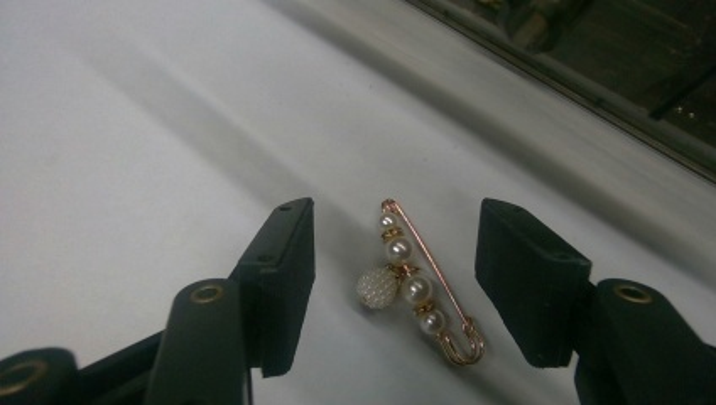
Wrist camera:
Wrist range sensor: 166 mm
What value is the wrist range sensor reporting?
166 mm
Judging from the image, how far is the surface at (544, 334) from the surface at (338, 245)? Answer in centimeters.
6.9 cm.
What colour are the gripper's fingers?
The gripper's fingers are black.
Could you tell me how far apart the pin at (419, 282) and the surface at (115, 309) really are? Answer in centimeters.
9.6 cm.
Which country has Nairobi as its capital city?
Kenya
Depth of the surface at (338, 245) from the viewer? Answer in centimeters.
12.3 cm.
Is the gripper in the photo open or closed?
Open
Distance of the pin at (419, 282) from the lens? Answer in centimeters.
11.2 cm.
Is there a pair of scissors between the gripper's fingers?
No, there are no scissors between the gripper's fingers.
